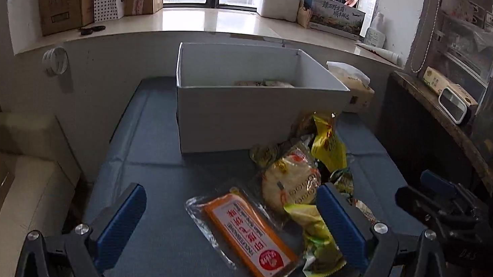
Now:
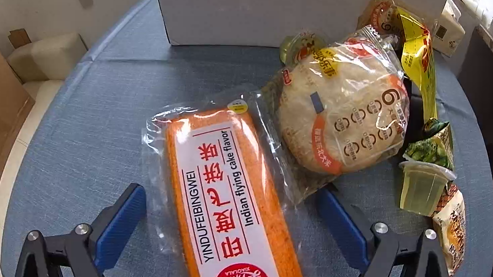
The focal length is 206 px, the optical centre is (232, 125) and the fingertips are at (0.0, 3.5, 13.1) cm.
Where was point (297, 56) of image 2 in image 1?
[263, 159]
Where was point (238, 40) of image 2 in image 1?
[222, 149]
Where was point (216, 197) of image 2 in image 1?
[244, 230]
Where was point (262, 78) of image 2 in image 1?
[242, 173]
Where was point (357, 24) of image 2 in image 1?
[291, 129]
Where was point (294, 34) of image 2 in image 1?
[257, 144]
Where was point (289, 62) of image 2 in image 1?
[257, 160]
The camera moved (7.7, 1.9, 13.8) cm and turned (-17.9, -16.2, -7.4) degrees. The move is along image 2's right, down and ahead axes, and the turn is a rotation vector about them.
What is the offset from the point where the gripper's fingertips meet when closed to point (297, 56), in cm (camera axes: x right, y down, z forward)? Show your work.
In image 1: (263, 159)
Lens distortion: too large to triangulate
Depth by eye: about 14.2 cm
Right of the camera: about 4.8 cm
Down from the camera: about -5.1 cm
Offset = (right, down, depth) - fingertips = (4.8, -5.1, 14.2) - (0.0, 3.5, 13.1) = (4.8, -8.6, 1.1) cm
Between the fingers? no
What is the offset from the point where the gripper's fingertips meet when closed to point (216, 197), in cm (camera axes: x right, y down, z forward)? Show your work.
In image 1: (244, 230)
Lens distortion: large, but it mostly cancels out here
With the camera's turn undone = (244, 230) rotated by (17.9, 16.2, 7.4) degrees = (292, 165)
Shift in x = 292 - 216 = 76 px
Pixels from centre = 292 - 232 = 60 px
Depth = (focal length * move right - pixels from centre * move ahead) / shift = (206 * 7.7 - 60 * 13.8) / 76 = (1586.2 - 828) / 76 = 758.2 / 76 = 10.0 cm
Right of the camera: about -0.8 cm
Down from the camera: about 3.7 cm
Offset = (right, down, depth) - fingertips = (-0.8, 3.7, 10.0) - (0.0, 3.5, 13.1) = (-0.8, 0.2, -3.1) cm
Between the fingers? maybe
